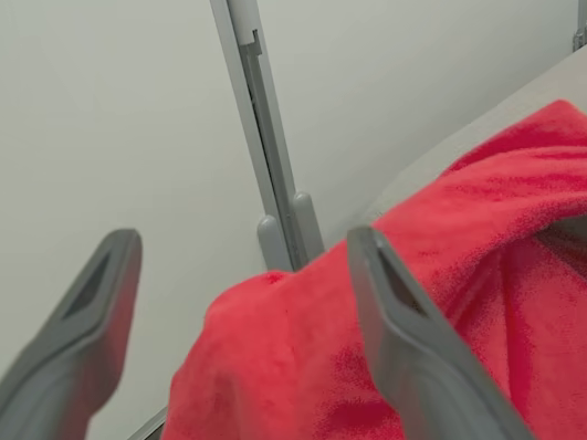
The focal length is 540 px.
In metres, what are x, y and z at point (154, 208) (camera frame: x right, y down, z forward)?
(-0.176, -0.015, 0.676)

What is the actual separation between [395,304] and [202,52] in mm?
653

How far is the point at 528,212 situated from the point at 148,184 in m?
0.595

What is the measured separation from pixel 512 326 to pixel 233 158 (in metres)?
0.660

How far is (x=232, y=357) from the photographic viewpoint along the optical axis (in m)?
0.121

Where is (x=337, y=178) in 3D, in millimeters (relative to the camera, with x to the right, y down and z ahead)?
(76, -72, 927)

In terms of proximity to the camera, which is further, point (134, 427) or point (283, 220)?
point (283, 220)

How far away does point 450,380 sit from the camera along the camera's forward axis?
0.071m

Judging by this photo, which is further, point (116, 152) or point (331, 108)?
point (331, 108)

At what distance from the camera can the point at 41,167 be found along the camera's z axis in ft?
1.849

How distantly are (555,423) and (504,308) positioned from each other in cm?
2.4

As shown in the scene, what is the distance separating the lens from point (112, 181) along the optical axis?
627 millimetres

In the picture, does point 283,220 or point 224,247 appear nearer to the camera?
point 224,247

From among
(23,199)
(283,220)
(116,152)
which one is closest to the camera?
(23,199)

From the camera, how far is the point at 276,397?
0.114 metres

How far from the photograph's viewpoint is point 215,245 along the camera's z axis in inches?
29.95

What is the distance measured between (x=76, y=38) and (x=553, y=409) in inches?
22.94

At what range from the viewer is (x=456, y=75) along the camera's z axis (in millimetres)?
1088

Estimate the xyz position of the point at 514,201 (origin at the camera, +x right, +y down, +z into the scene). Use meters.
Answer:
(0.048, -0.004, 0.121)

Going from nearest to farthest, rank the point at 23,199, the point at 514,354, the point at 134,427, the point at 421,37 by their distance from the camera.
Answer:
the point at 514,354 < the point at 23,199 < the point at 134,427 < the point at 421,37

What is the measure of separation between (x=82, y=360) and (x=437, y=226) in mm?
77

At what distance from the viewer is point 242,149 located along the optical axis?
762 millimetres

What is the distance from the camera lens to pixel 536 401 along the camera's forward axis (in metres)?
0.111
